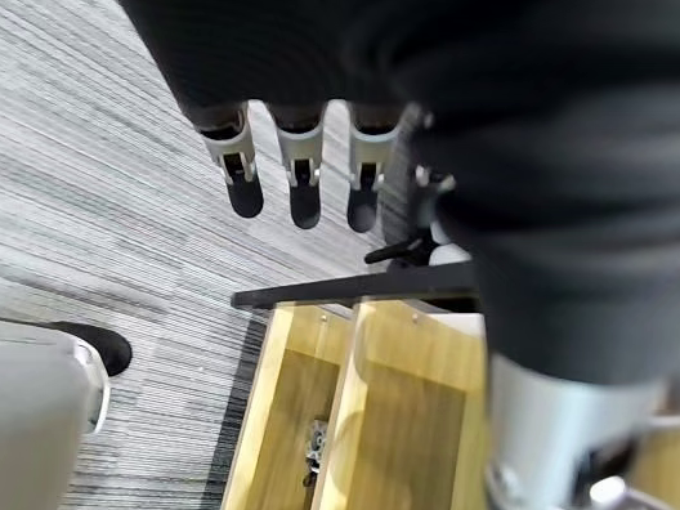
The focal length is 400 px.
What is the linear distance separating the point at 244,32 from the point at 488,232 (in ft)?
0.161

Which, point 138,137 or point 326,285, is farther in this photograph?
point 138,137

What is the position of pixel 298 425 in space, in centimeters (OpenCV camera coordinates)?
(-5.7, 23.6, 53.9)

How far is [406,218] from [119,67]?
1.827 feet

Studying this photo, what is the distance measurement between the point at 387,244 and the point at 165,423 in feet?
1.677

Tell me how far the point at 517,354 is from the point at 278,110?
88 mm

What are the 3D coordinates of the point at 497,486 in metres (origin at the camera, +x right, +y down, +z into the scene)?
(0.033, 0.049, 0.079)

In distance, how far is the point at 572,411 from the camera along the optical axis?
0.062 m

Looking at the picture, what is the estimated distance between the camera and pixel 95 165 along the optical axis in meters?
0.548

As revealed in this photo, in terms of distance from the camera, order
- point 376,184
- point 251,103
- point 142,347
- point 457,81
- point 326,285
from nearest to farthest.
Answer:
1. point 457,81
2. point 376,184
3. point 326,285
4. point 142,347
5. point 251,103

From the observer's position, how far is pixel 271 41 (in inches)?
2.68

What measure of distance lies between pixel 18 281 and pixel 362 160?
512 mm

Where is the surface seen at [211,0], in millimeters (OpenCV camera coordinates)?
(-18, -36, 61)

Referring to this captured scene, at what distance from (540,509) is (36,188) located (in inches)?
23.88

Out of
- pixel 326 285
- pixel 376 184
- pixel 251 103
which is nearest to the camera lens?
pixel 376 184

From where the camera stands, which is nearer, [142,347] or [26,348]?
[26,348]

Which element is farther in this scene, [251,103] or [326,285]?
[251,103]

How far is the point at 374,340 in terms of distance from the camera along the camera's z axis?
415 mm

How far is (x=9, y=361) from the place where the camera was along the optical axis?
16.7 centimetres

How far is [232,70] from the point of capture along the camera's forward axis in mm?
77

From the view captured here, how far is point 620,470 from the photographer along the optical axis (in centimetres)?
7.1

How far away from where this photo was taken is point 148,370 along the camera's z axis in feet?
1.781

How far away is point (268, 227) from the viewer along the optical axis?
26.60 inches
